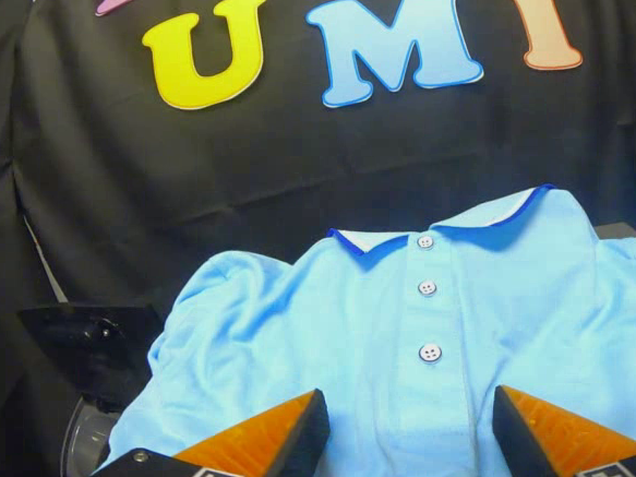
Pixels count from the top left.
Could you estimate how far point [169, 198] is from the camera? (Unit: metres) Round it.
The camera is 0.85 metres from point [169, 198].
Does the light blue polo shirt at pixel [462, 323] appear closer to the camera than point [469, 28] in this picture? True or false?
true
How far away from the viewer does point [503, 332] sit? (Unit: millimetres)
Looks like 153 millimetres.
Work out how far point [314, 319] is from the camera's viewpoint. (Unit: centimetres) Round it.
Depth: 20 centimetres.
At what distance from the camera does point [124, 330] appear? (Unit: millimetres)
Close to 382 millimetres.
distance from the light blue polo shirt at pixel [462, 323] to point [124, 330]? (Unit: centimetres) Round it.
Roughly 39 centimetres.
